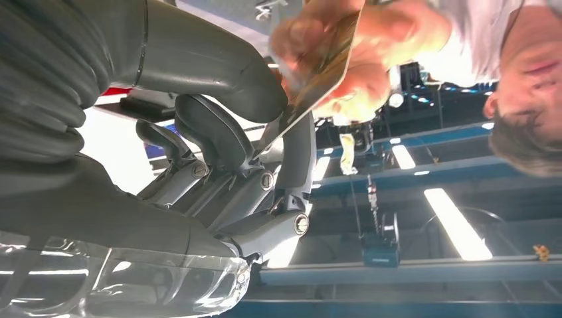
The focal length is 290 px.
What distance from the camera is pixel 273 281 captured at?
98.81 inches

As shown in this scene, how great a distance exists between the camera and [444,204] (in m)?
2.902

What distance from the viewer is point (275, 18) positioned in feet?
10.212

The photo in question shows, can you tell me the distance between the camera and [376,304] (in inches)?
85.13

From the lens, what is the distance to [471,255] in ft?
6.996

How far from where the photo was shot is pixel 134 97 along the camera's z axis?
1.213m

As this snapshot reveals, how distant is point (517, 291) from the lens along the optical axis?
1.994 meters

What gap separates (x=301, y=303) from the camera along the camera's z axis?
2340mm

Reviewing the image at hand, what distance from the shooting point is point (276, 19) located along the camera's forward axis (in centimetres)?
311.0
